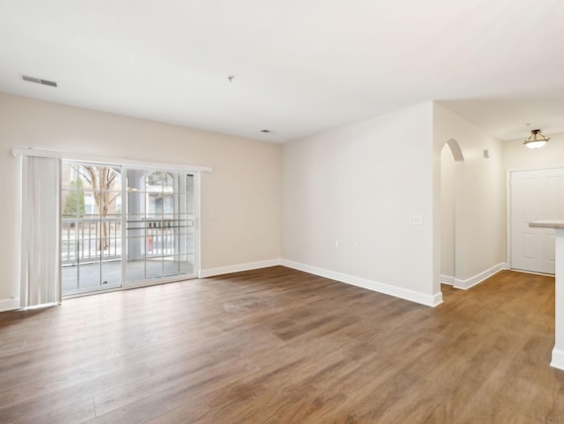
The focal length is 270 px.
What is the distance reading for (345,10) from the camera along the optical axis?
201 centimetres

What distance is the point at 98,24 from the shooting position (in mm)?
2132

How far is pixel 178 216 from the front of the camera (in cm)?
508

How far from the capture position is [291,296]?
163 inches

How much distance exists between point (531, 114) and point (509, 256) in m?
3.13

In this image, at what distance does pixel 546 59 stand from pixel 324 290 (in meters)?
3.72

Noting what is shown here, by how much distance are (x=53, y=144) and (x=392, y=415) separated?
494 centimetres

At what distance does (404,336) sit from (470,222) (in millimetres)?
2857

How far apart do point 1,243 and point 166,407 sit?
339 cm

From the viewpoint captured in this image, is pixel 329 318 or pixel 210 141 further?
pixel 210 141

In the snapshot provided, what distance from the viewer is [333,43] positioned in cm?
242

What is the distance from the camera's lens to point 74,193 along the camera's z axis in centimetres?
427

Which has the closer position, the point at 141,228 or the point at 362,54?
the point at 362,54

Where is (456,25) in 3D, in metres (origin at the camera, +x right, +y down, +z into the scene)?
(1.36, -1.45, 2.17)

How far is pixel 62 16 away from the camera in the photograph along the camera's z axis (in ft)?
6.70

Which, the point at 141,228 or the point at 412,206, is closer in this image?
the point at 412,206

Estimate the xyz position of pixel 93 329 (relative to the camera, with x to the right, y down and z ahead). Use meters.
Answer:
(-2.07, 1.28, 2.95)

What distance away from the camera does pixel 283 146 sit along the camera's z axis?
6.32m

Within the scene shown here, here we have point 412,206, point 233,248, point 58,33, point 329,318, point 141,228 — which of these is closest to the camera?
point 58,33

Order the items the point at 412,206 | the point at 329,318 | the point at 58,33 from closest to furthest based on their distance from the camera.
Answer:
the point at 58,33 → the point at 329,318 → the point at 412,206

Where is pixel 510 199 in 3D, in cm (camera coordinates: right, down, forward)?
(481, -27, 588)

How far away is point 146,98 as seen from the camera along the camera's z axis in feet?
11.9

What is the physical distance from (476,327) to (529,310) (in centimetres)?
115
